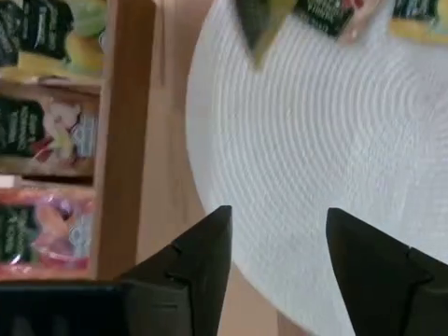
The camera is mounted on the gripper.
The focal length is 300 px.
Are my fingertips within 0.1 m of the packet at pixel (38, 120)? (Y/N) N
